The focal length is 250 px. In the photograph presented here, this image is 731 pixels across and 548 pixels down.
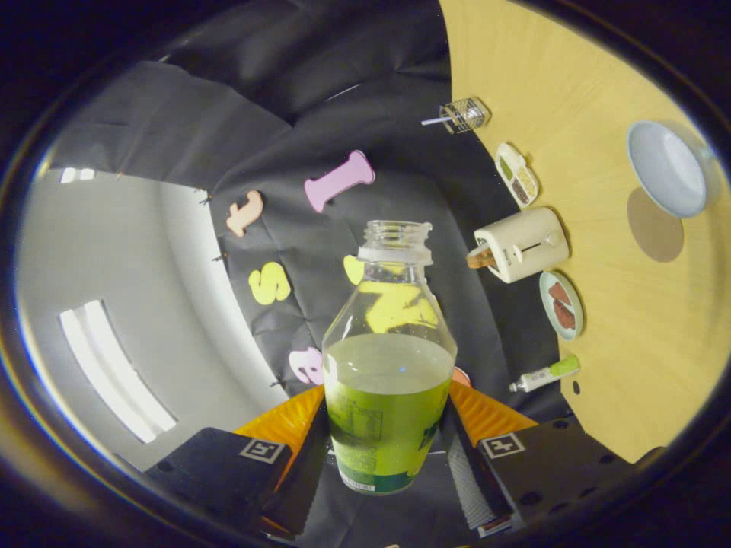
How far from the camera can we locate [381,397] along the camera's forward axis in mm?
80

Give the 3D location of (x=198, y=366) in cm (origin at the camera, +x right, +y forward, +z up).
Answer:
(-90.7, 99.2, -55.7)

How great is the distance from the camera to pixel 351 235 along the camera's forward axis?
851 mm

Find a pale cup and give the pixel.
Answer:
(669, 168)

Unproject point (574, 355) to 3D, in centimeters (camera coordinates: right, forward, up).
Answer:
(55.8, 43.8, -25.1)

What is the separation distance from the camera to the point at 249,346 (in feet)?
3.869

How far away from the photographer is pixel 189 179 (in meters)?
0.950

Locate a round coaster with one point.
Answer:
[655, 227]

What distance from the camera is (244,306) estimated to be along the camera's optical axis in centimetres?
112.8

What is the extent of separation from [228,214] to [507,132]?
4.044ft

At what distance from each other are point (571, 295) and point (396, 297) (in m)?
0.509

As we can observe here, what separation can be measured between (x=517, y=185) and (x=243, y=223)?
43.48 inches

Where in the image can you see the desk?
[615,364]

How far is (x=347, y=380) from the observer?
86 millimetres

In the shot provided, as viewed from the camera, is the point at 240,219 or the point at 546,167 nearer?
the point at 546,167

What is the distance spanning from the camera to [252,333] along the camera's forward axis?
3.749 feet

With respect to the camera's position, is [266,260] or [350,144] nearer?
[350,144]

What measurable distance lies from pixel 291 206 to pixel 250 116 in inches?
20.28

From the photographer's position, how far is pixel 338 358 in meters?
0.091

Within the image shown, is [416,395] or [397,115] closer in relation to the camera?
[416,395]
